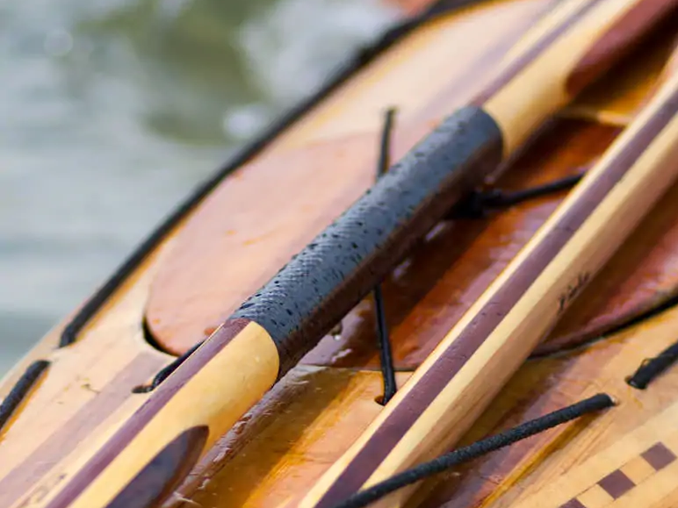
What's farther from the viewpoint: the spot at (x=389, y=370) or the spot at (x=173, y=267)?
the spot at (x=173, y=267)
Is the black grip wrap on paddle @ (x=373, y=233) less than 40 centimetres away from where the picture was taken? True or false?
false
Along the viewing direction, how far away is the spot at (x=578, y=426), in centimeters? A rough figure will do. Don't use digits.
eighty-one centimetres
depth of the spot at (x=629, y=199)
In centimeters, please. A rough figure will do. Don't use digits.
eighty-seven centimetres
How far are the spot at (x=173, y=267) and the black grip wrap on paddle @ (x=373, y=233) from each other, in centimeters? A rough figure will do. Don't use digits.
sixteen centimetres
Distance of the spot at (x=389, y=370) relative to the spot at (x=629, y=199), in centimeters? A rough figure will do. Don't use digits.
fifteen centimetres
